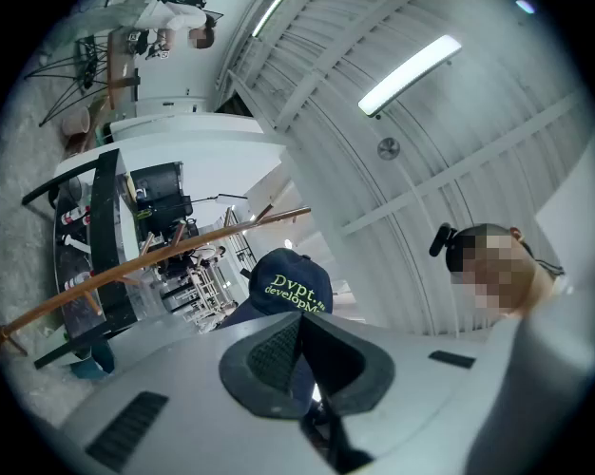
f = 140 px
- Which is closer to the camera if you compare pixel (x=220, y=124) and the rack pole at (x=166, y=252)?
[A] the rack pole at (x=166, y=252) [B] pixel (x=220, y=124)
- [A]
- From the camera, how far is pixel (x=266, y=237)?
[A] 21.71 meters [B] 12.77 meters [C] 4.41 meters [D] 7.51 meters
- [D]
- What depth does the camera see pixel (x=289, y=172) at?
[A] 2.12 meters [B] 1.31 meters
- [A]
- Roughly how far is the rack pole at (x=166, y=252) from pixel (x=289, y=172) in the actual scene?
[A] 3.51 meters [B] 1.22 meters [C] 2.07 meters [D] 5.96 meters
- [C]
